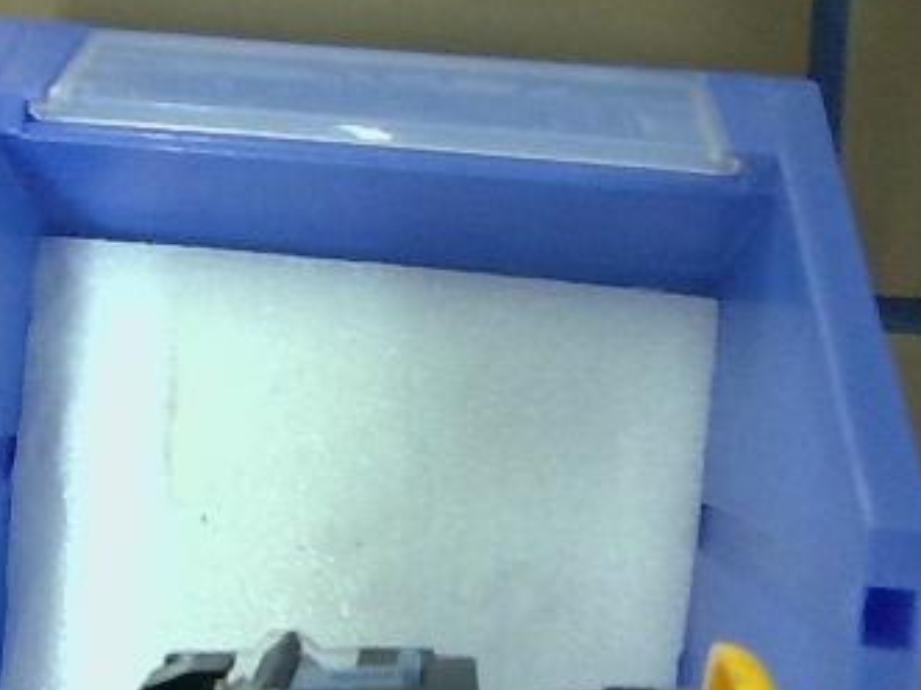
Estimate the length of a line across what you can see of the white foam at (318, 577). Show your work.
Actual size ≈ 16.8 cm
Opposite edges: (11, 552), (685, 608)
Size in the image = √((685 - 11)² + (608 - 552)²) = 676 px
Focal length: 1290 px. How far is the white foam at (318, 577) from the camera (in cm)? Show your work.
Depth = focal length × actual size / size in the image = 1290 × 16.8 / 676 = 32.1 cm
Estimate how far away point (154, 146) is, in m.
0.291
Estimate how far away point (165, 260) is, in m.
0.330
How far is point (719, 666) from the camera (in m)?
0.152
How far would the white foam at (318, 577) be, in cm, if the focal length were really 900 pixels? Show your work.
Depth = focal length × actual size / size in the image = 900 × 16.8 / 676 = 22.4 cm
